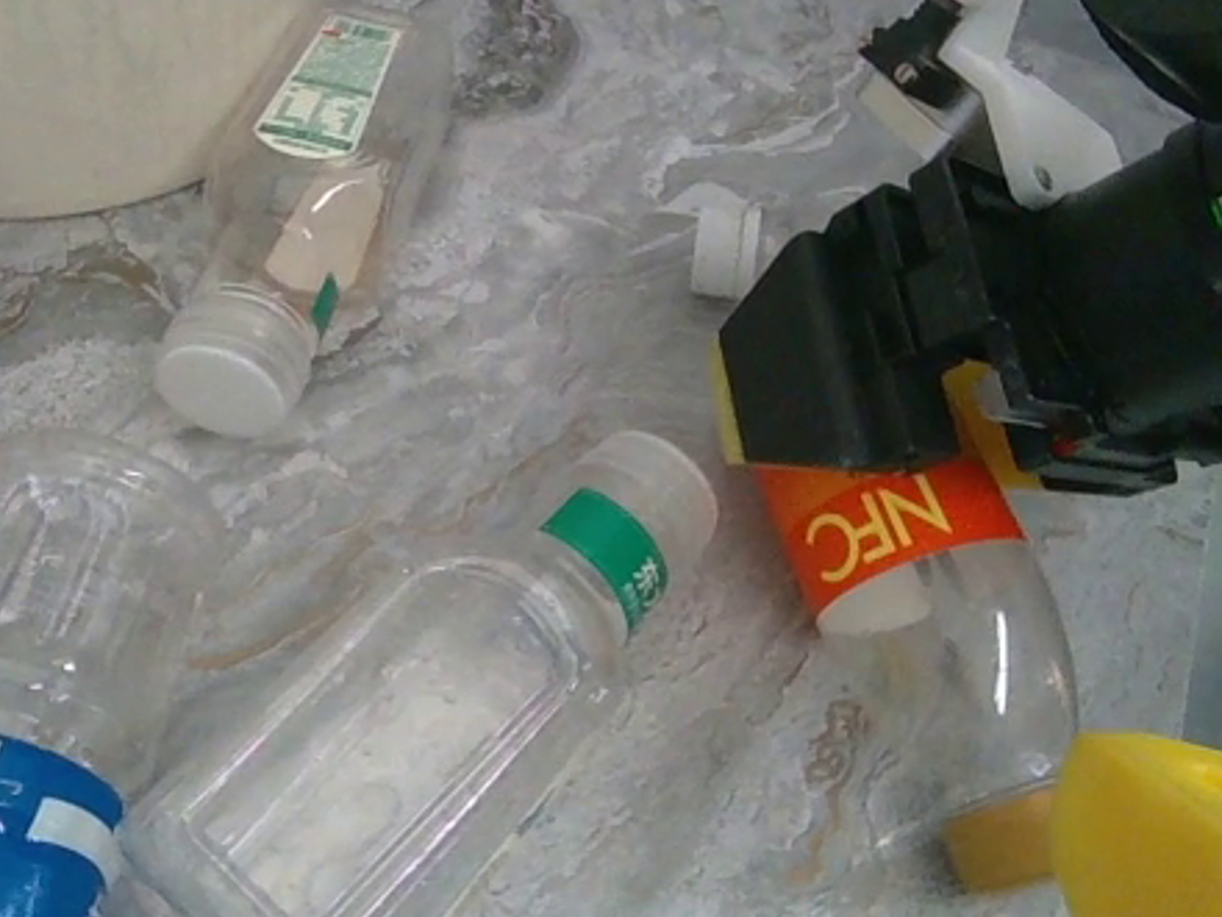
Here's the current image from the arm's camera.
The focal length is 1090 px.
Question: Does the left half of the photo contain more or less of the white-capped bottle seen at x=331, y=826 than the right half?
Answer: more

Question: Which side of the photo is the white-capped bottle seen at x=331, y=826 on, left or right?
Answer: left

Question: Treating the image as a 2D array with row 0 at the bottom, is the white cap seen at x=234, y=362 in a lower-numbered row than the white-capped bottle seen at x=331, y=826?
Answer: no

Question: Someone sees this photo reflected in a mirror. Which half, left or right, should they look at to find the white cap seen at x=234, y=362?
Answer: right

